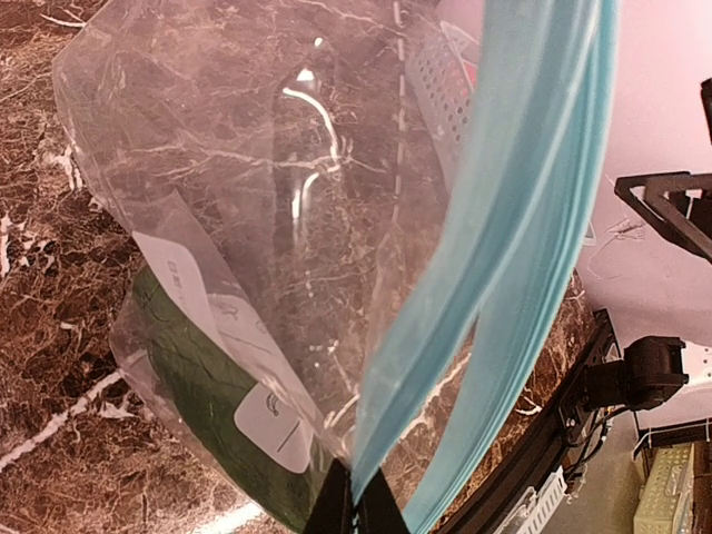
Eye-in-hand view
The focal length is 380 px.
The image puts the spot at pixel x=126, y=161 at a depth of 9.0 in.
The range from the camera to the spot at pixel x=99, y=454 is 6.4 in.
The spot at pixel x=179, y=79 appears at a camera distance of 10.6 in.
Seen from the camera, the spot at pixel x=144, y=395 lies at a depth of 7.5 in.
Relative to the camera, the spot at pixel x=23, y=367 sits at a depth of 6.1 in.
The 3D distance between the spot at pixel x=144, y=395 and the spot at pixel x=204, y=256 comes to 3.9 in.
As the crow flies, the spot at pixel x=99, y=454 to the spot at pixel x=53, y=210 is 5.8 in.
